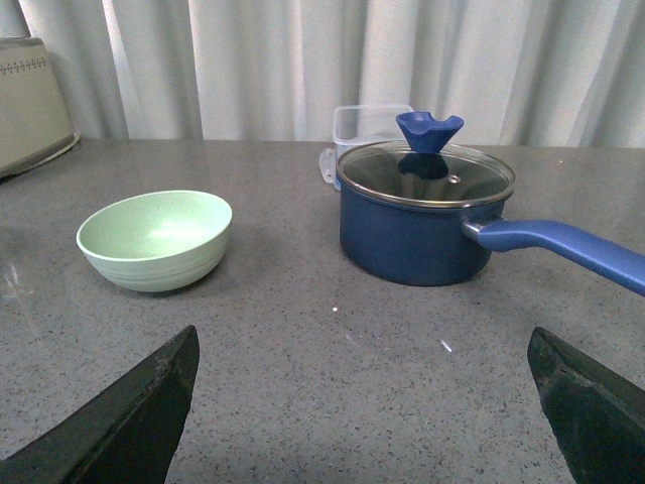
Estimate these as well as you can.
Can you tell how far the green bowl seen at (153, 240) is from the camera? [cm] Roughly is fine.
The depth is 43 centimeters.

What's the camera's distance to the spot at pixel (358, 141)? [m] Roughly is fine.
Its depth is about 0.75 meters.

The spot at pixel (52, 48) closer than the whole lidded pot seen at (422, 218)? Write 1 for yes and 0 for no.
0

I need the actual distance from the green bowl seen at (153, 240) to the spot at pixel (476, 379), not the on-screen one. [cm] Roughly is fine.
Estimated: 34 centimeters.

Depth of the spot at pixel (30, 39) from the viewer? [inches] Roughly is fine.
Its depth is about 26 inches.

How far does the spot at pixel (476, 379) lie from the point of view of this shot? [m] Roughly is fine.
I'd say 0.29 meters.

